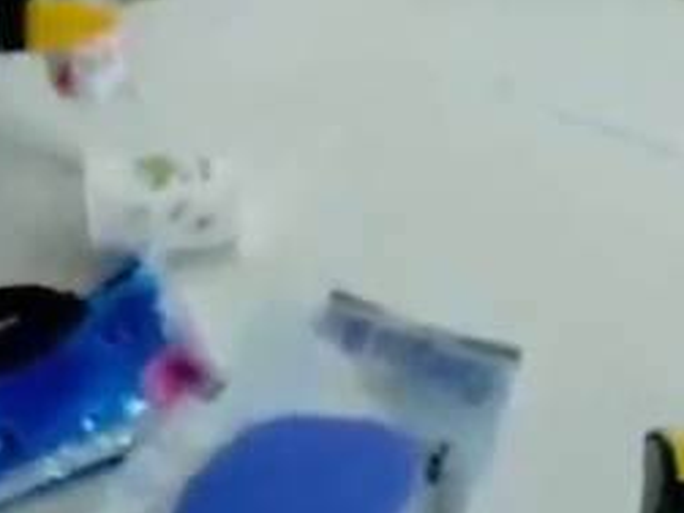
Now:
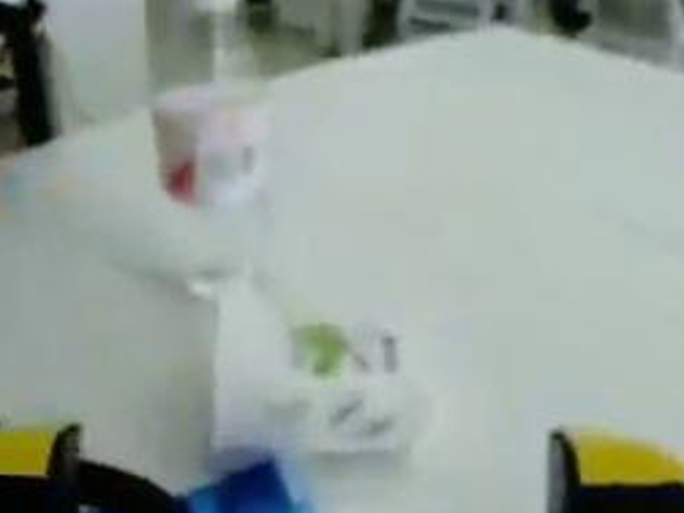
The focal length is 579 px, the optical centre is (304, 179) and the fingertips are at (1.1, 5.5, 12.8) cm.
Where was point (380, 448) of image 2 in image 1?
[213, 243]
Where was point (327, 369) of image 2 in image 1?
[160, 185]
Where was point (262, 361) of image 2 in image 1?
[117, 184]
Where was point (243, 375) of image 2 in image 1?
[103, 196]
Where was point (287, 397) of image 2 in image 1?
[134, 205]
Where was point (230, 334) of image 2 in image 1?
[95, 179]
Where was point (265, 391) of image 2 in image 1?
[121, 204]
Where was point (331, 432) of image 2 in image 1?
[169, 229]
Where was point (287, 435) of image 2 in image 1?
[143, 239]
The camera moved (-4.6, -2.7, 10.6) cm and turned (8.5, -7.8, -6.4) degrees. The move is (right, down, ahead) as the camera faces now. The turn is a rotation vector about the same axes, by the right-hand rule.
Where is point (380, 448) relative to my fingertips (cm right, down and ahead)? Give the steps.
In image 1: (213, 243)
Lens distortion: too large to triangulate
Depth ≈ 21.1 cm
Right of the camera ≈ 3.0 cm
Down from the camera ≈ 10.7 cm
Offset = (right, down, depth) − fingertips = (3.0, 10.7, 21.1) − (1.1, 5.5, 12.8) = (1.9, 5.2, 8.3) cm
Between the fingers? no
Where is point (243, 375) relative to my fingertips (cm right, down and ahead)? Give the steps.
In image 1: (103, 196)
Lens distortion: too large to triangulate
Depth ≈ 18.9 cm
Right of the camera ≈ -2.1 cm
Down from the camera ≈ 6.7 cm
Offset = (right, down, depth) − fingertips = (-2.1, 6.7, 18.9) − (1.1, 5.5, 12.8) = (-3.2, 1.2, 6.1) cm
Between the fingers? no
